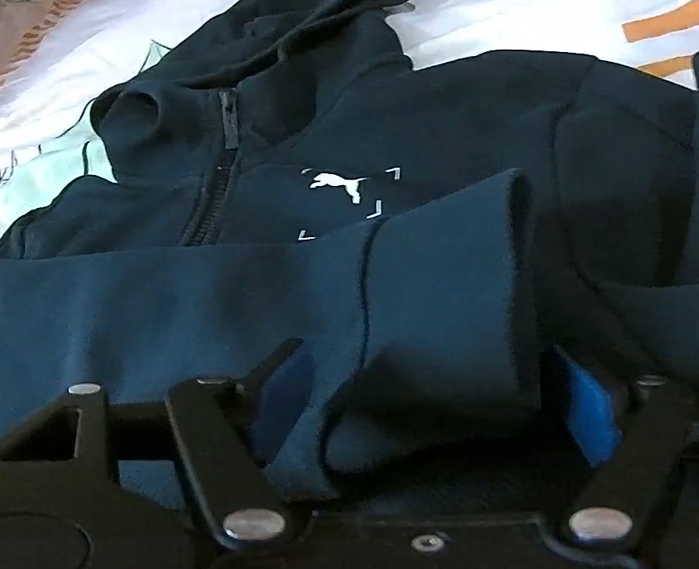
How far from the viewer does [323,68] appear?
11.57 inches

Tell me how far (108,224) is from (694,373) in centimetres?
29.7

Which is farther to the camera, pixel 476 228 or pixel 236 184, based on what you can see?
pixel 236 184

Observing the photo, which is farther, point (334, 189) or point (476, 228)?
point (334, 189)

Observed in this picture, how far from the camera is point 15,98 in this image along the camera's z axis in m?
0.626

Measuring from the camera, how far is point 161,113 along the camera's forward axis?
0.310 meters

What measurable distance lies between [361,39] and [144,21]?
0.326 meters

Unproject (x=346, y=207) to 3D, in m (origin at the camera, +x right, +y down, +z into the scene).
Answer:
(-0.001, -0.029, 0.221)

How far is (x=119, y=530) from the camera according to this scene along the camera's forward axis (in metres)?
0.058

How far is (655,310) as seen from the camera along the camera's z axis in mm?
117

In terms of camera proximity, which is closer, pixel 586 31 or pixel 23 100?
pixel 586 31

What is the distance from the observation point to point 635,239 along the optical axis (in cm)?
16.3

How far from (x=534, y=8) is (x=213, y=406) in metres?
0.276

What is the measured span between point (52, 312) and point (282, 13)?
0.270 m

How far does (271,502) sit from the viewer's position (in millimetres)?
66

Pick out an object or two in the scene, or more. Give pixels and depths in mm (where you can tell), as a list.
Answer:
- white logo (338,182): 232 mm
- dark navy zip hoodie (235,298)

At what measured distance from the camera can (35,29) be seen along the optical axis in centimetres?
81.6

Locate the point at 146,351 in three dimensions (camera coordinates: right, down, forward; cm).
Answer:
(-7.0, 2.4, 19.5)
